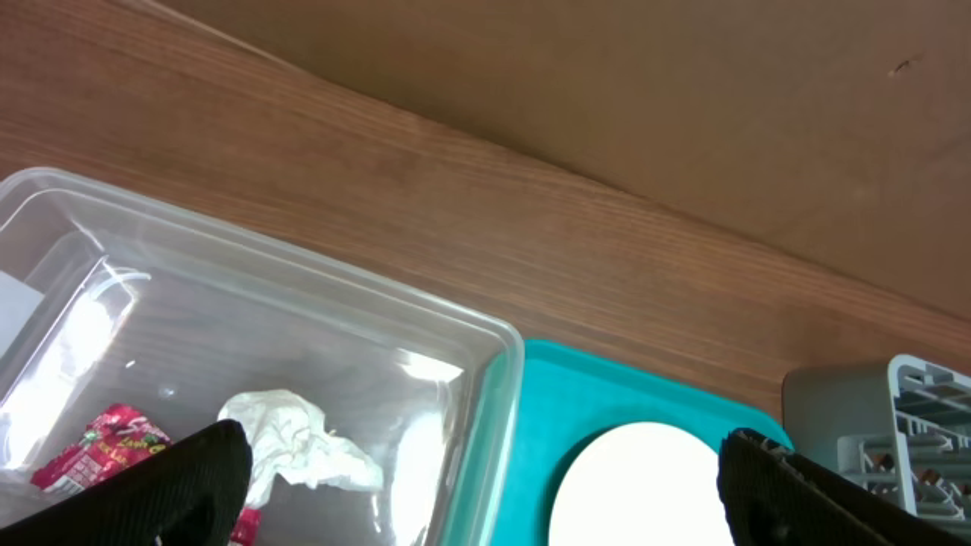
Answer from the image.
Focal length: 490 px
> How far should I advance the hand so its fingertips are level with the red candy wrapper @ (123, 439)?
15.6 cm.
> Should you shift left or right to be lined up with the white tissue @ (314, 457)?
Left.
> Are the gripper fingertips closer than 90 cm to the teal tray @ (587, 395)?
Yes.
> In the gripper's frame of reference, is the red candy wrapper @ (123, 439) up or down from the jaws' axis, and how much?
Down 15.4 cm.
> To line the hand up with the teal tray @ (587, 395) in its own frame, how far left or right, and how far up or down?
Right 8.8 cm; down 21.2 cm.
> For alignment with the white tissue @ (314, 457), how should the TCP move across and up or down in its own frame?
Left 11.2 cm; down 17.5 cm.
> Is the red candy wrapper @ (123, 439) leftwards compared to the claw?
Yes.
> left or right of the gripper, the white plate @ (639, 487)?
Right.
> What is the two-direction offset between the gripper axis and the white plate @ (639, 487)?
Right 12.8 cm; down 27.0 cm.
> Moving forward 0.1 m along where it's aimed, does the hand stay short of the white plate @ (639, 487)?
Yes.
